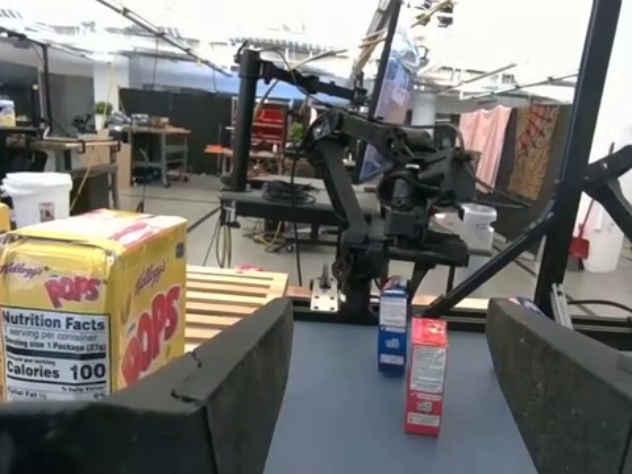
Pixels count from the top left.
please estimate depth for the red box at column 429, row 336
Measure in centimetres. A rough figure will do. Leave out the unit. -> 48
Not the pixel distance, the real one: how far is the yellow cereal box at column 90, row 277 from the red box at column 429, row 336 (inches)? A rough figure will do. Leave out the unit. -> 16
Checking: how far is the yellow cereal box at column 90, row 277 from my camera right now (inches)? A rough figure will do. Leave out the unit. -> 5
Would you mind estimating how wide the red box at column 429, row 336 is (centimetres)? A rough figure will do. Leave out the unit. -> 4
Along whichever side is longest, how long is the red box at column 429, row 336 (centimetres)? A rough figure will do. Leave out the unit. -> 13
